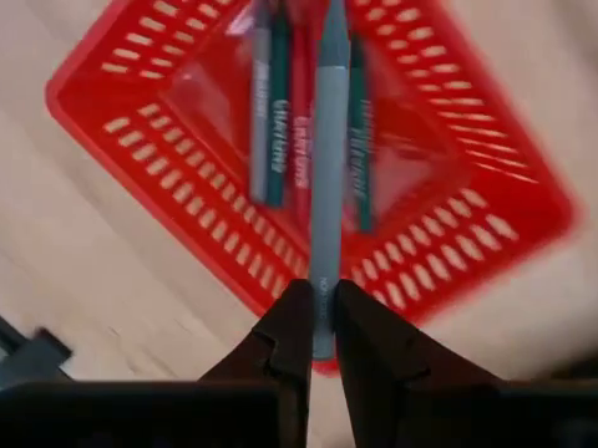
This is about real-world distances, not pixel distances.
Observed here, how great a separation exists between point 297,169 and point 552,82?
0.12 meters

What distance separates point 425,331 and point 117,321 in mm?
175

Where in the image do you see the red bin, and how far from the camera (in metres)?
[142,137], 0.160 metres

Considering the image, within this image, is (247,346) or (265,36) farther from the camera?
(265,36)

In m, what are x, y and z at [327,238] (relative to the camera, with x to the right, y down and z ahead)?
(0.006, 0.003, 0.095)

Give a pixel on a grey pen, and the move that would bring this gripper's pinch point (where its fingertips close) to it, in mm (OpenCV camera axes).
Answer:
(327, 148), offset (-1, -36, -19)

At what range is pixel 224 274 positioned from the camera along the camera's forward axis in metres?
0.15

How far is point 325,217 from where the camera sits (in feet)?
0.31

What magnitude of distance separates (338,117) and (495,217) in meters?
0.11

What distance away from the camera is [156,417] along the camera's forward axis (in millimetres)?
35

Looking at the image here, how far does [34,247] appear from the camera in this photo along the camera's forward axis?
21.5 centimetres

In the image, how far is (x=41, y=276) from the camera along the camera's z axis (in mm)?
222

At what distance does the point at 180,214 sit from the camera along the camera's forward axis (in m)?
0.15

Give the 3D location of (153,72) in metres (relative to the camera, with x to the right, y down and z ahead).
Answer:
(-0.060, -0.063, 0.165)

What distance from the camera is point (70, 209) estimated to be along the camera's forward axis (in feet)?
0.68

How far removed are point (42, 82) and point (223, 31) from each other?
3.51 inches

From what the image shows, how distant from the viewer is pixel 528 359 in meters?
0.23

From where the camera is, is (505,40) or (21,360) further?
(21,360)

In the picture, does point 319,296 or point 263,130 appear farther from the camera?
point 263,130
